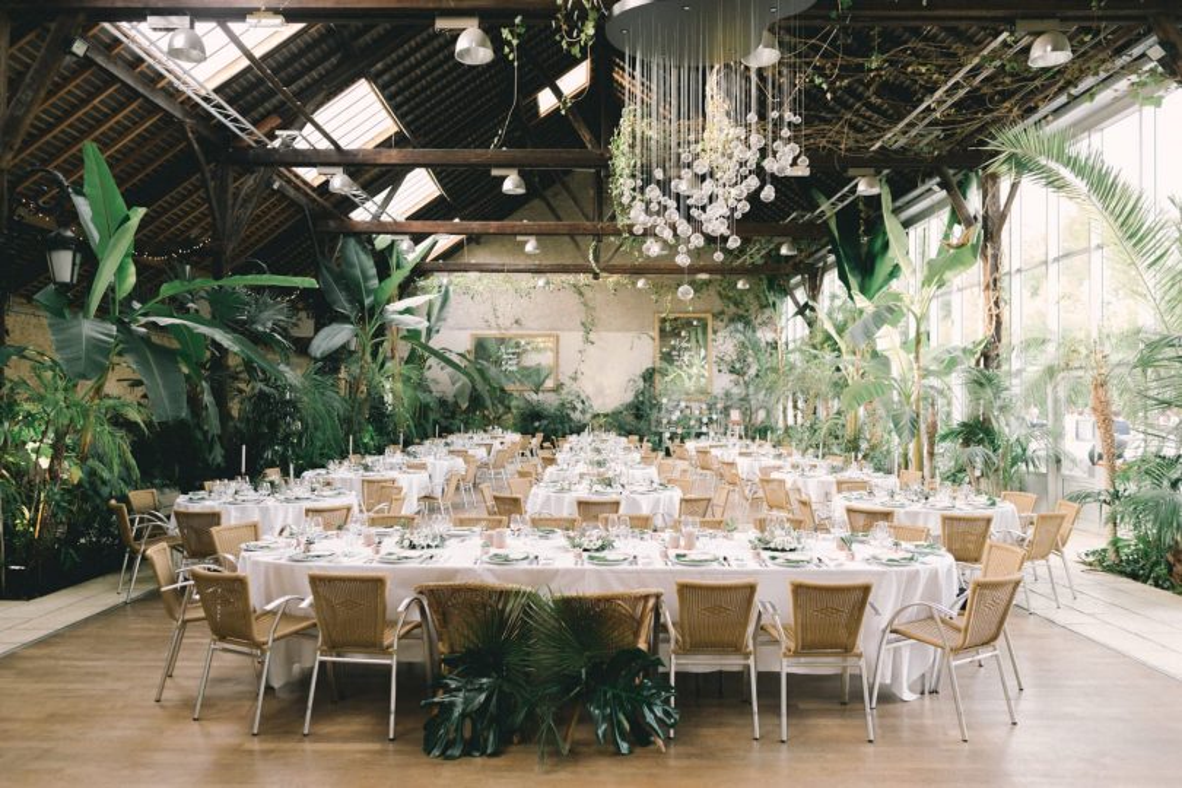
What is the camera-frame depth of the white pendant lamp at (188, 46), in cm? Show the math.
Opposite edges: (166, 49), (205, 49)
Actual size across the view ≈ 25.9 cm
Size in the image = 205 - 166 = 39 px
Focal length ≈ 900 px
Distance from the camera = focal length · actual size / size in the image = 900 · 25.9 / 39 = 597.7 cm
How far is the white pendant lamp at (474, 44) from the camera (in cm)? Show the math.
Opposite edges: (453, 53), (495, 53)
Actual size across the view ≈ 26.6 cm
Size in the image = 495 - 453 = 42 px
Distance from the camera = focal length · actual size / size in the image = 900 · 26.6 / 42 = 570.0 cm
